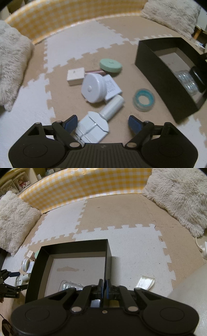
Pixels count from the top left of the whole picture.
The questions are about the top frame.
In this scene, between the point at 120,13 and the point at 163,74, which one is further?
the point at 120,13

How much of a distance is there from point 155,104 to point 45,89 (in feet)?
0.848

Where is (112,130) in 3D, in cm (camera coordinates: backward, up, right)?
(-15.9, -6.4, 1.6)

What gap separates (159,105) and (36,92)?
29.5 centimetres

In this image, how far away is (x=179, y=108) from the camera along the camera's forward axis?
0.433 ft

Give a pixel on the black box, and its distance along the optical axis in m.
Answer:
(159,77), 0.163 m

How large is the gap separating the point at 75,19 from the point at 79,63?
0.341 metres

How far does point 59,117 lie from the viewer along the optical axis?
0.177 m

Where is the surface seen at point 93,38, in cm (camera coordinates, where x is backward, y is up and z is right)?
(-31.1, 20.7, -3.6)

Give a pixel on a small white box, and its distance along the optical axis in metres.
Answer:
(75, 75), 0.199 metres

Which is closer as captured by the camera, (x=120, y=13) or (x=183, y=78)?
(x=183, y=78)

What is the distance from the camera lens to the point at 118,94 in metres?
0.172

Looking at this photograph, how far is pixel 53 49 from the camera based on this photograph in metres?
0.304

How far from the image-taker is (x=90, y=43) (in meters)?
0.291

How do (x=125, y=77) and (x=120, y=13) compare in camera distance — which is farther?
(x=120, y=13)

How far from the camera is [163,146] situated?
0.169ft

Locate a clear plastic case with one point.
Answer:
(186, 81)

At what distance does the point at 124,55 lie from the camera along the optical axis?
25.1 cm

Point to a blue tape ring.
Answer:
[143, 99]

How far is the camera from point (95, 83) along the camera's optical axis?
15.6 cm

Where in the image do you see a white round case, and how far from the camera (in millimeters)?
(92, 89), 162 millimeters

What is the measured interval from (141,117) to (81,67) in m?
0.187

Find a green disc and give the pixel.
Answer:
(110, 65)
